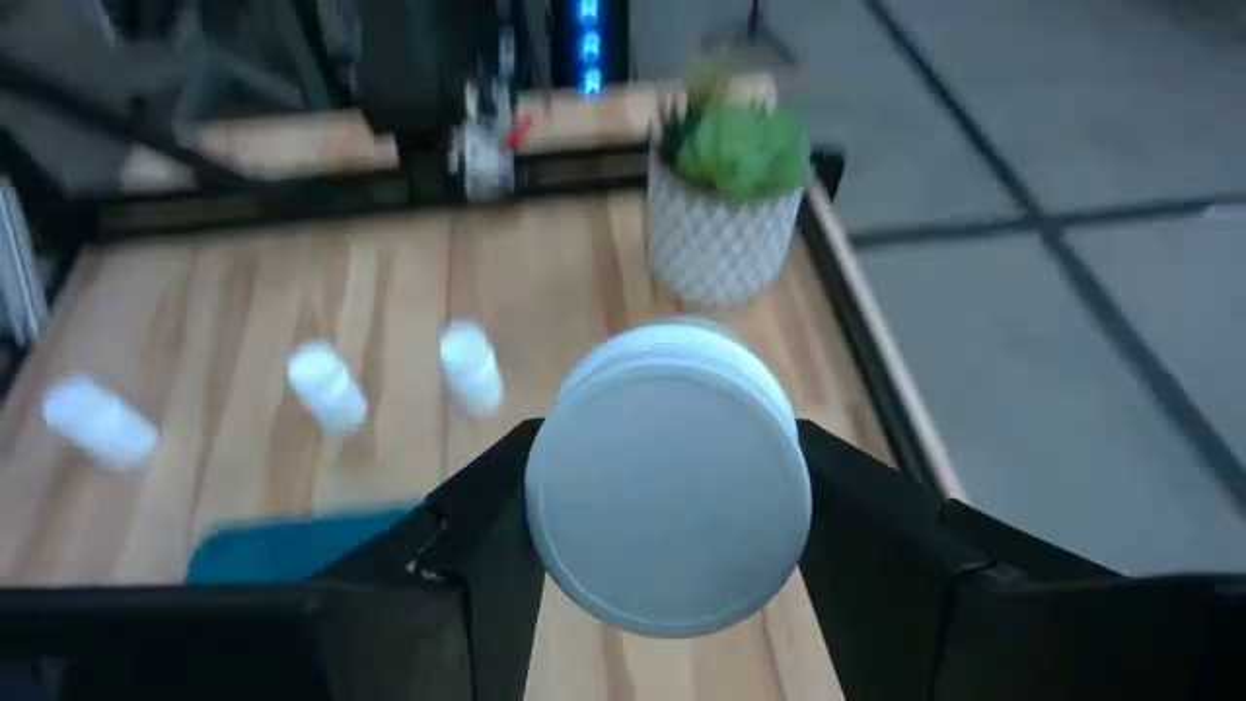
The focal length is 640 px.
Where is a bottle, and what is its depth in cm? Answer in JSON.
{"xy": [318, 372], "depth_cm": 46.9}
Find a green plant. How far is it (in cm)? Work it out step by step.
Pixel: (732, 145)
Opposite edges: (686, 104), (789, 190)
Apparent size = sqrt((789 - 686)**2 + (190 - 104)**2) = 134 px
Actual size ~ 10.8 cm
Depth = focal length * actual size / apparent size = 640 * 10.8 / 134 = 51.6 cm
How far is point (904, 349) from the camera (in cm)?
161.4
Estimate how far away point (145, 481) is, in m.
0.494
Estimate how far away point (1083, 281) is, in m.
1.738
